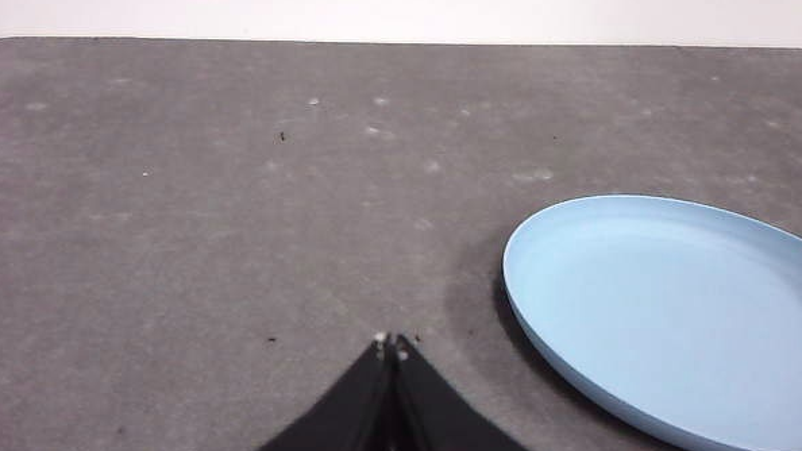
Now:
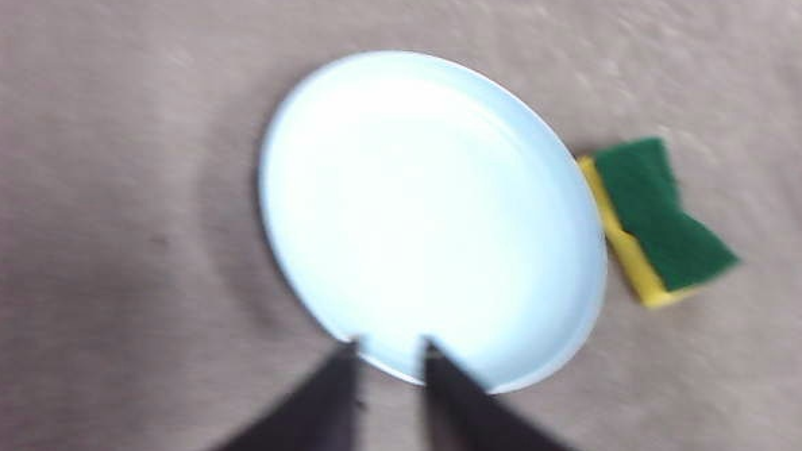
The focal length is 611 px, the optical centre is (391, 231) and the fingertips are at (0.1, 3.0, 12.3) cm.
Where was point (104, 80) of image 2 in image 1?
[366, 240]
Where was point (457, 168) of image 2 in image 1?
[702, 284]
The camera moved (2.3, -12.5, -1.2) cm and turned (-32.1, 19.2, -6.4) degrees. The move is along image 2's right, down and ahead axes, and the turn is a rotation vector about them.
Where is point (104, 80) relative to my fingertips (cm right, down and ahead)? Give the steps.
Same point in image 1: (366, 240)
Lens distortion: small
Without the rotation = (366, 240) rotated by (32.1, -19.2, 6.4) degrees = (141, -177)
Disparity in y = -177 - 80 = -257 px
Pixels from centre = -177 - 231 = -408 px
Depth = (focal length * move down - pixels from centre * move ahead) / disparity = (611 * (-12.5) - (-408) * (-1.2)) / (-257) = (-7637.5 - 489.6) / (-257) = -8127.1 / (-257) = 31.6 cm
Right of the camera = (x - centre x) * depth / focal length = (104 - 391) * 31.6 / 611 = -14.8 cm
Down from the camera = (y - centre y) * depth / focal length = (80 - 231) * 31.6 / 611 = -7.8 cm
Offset = (right, down, depth) - fingertips = (-14.8, -7.8, 31.6) - (0.1, 3.0, 12.3) = (-14.9, -10.8, 19.3) cm
If I closed now, would that point be between the fingertips? no
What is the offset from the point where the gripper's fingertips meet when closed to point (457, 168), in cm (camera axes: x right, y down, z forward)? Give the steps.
Same point in image 1: (702, 284)
Lens distortion: small
Without the rotation = (702, 284) rotated by (32.1, -19.2, 6.4) degrees = (500, -46)
Disparity in y = -46 - 168 = -214 px
Pixels from centre = -46 - 231 = -277 px
Depth = (focal length * move down - pixels from centre * move ahead) / disparity = (611 * (-12.5) - (-277) * (-1.2)) / (-214) = (-7637.5 - 332.4) / (-214) = -7969.9 / (-214) = 37.2 cm
Right of the camera = (x - centre x) * depth / focal length = (457 - 391) * 37.2 / 611 = 4.0 cm
Down from the camera = (y - centre y) * depth / focal length = (168 - 231) * 37.2 / 611 = -3.8 cm
Offset = (right, down, depth) - fingertips = (4.0, -3.8, 37.2) - (0.1, 3.0, 12.3) = (3.9, -6.8, 24.9) cm
If I closed now, would that point be between the fingertips? no
